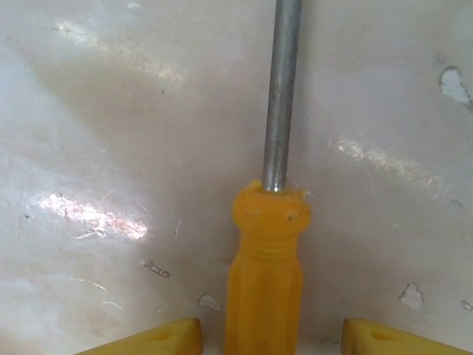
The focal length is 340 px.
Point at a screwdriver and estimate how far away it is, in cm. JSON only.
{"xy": [271, 214], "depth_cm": 7.2}
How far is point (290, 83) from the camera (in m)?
0.08
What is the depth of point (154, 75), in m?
0.08
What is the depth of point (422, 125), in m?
0.08
